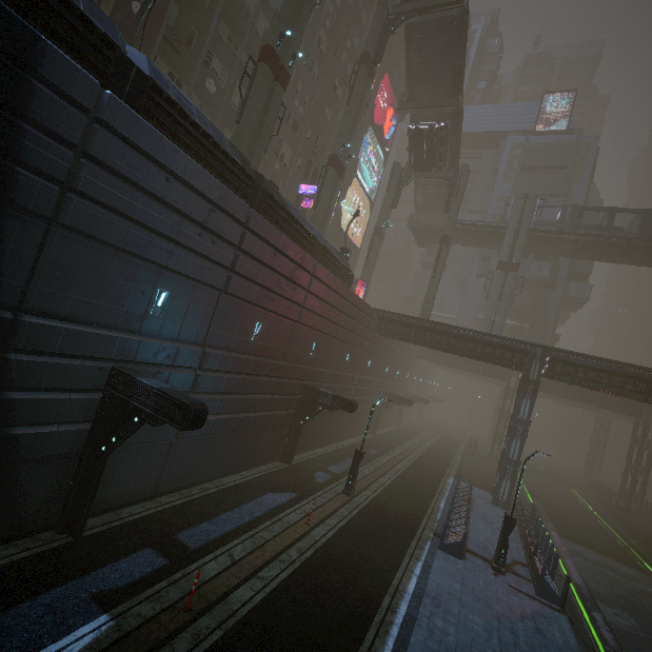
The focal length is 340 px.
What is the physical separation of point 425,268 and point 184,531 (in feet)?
180

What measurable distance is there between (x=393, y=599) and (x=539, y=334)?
149ft

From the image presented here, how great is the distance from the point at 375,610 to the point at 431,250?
5569 cm

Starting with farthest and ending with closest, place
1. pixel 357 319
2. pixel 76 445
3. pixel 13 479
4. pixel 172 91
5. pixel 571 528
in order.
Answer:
pixel 571 528
pixel 357 319
pixel 172 91
pixel 76 445
pixel 13 479

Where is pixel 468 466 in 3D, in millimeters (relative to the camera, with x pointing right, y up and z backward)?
(14928, -14703, -35512)

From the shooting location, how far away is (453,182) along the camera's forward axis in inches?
1426

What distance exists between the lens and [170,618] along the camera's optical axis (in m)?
8.09

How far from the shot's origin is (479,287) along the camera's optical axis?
5089 cm

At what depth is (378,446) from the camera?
32.3m

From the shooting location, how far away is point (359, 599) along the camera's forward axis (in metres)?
10.7

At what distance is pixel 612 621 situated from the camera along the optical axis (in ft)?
52.6

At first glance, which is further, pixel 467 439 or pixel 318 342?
pixel 467 439

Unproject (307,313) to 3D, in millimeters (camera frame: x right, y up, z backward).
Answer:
(-1089, 727, -19398)

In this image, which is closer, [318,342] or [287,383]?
[287,383]

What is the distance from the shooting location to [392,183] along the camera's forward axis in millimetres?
38210

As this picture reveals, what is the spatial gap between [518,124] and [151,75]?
63989 mm

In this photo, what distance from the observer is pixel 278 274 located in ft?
54.2

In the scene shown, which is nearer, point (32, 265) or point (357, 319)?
point (32, 265)

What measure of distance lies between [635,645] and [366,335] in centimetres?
2166

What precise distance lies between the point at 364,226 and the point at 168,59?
31287 mm

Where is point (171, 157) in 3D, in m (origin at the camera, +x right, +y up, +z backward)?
(-4.71, 5.13, -10.21)

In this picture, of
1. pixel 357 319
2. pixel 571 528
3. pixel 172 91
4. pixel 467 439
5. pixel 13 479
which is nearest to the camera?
pixel 13 479

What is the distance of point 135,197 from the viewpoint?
9.56 m
